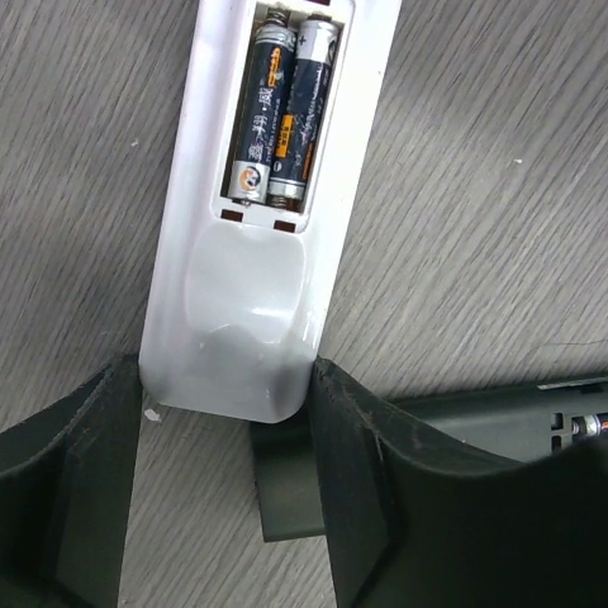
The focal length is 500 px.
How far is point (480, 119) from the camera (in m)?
0.14
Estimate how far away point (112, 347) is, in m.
0.15
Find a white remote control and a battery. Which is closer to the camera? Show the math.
White remote control: pixel (248, 305), depth ~ 12.9 cm
Battery: pixel (606, 424), depth ~ 15.0 cm
Depths: 12.9 < 15.0
Closer to the camera: white remote control
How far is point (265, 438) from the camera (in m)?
0.15
